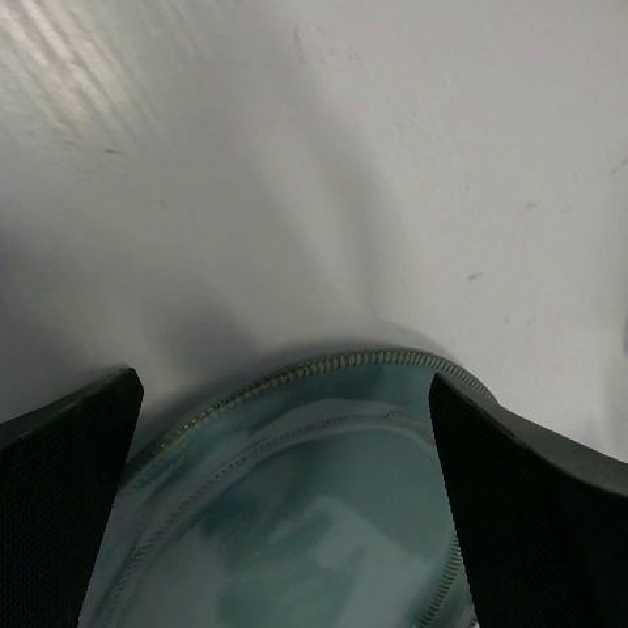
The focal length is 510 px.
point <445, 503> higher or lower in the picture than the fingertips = lower
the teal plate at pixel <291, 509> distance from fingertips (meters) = 0.062
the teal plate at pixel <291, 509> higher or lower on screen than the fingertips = lower
